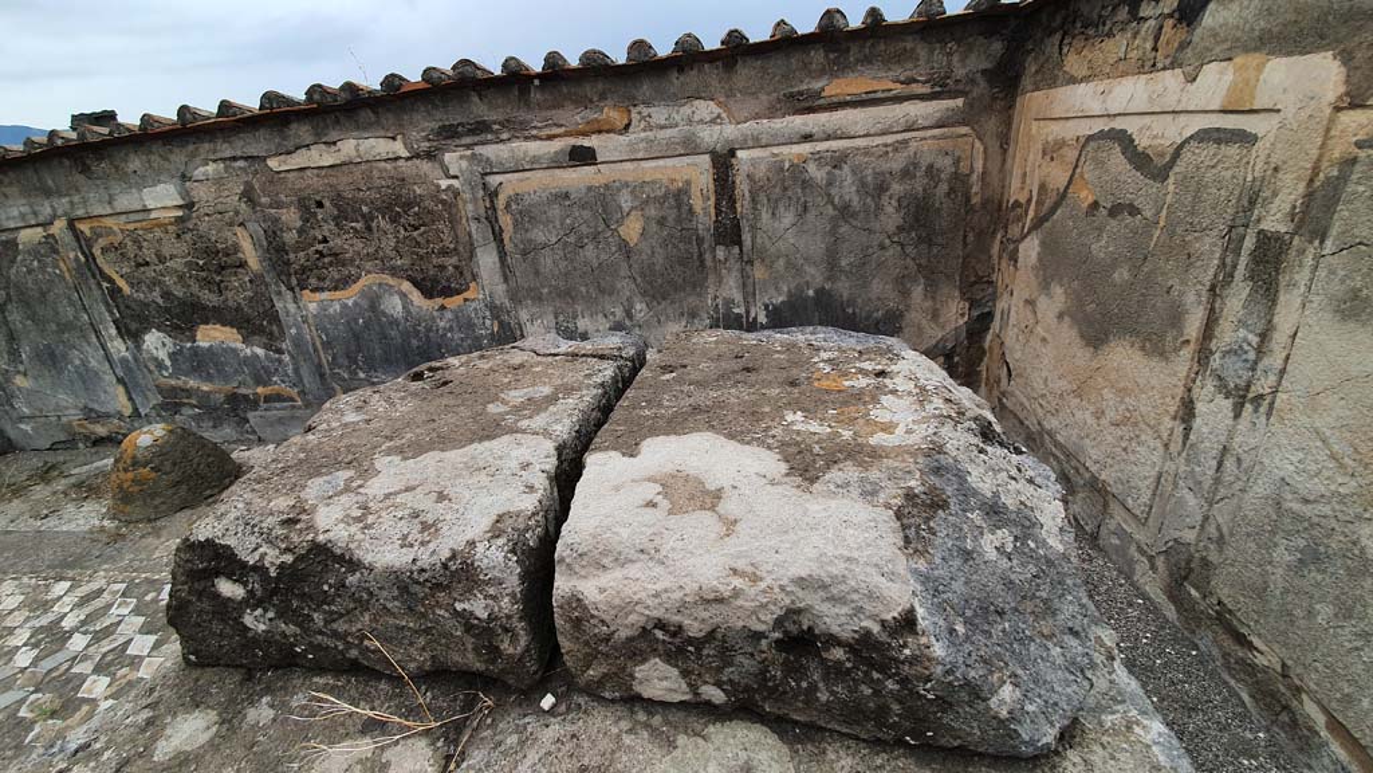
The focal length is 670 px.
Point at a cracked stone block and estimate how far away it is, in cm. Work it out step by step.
Position in the image: (825, 548)
Opposite edges: (586, 474), (1093, 634)
Apparent size = sqrt((1093 - 586)^2 + (634 - 474)^2) = 532 px
Real size ≈ 65.0 cm
Distance = focal length * real size / apparent size = 670 * 65.0 / 532 = 81.9 cm
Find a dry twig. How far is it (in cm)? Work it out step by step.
Position in the image: (393, 721)
Opposite edges: (291, 718), (495, 705)
Apparent size = sqrt((495 - 291)^2 + (718 - 705)^2) = 204 px
Real size ≈ 26.9 cm
Distance = focal length * real size / apparent size = 670 * 26.9 / 204 = 88.3 cm
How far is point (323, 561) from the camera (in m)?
0.890
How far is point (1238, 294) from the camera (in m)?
1.195
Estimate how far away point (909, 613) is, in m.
0.719
